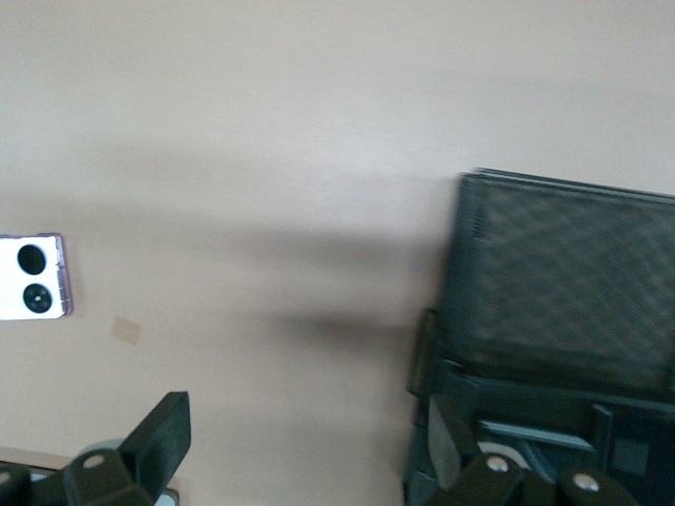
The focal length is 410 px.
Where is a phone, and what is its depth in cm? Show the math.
Location: (31, 278)
Edges: (35, 236), (35, 318)
Size in pixels = 318 - 236 = 82 px
Physical size: about 8.6 cm
Depth = focal length * physical size / size in pixels = 410 * 8.6 / 82 = 43.0 cm
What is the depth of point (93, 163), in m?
0.407
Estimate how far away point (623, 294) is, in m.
0.386
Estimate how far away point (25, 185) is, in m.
0.415
